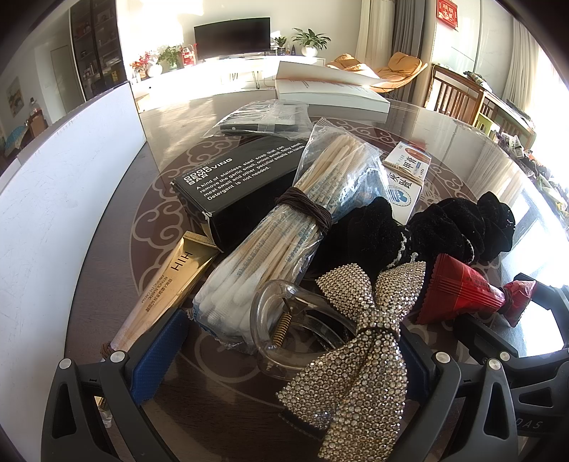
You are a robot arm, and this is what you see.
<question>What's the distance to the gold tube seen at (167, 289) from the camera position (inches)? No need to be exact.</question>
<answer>That's 4 in.</answer>
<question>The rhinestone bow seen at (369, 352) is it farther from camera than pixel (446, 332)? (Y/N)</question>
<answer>N</answer>
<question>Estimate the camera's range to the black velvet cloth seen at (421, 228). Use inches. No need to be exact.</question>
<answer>I'd say 4 in.</answer>
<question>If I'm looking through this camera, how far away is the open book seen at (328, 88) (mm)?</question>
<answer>332 mm from the camera.</answer>
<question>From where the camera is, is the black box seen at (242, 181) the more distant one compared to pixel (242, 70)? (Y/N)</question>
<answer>N</answer>
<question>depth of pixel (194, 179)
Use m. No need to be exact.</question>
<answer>About 0.13 m from the camera.</answer>
